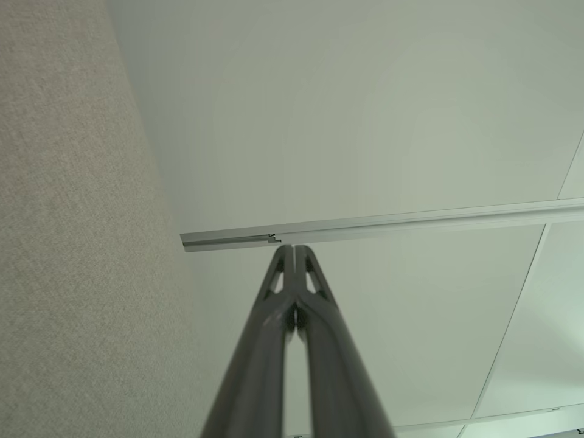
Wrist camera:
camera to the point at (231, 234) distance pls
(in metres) 0.781m
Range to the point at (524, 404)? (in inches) 51.2in
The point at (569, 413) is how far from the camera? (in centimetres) 132.4cm
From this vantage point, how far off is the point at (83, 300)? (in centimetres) 21.5cm
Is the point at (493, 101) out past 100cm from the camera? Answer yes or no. no
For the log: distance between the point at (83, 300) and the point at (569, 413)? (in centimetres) 211.2cm
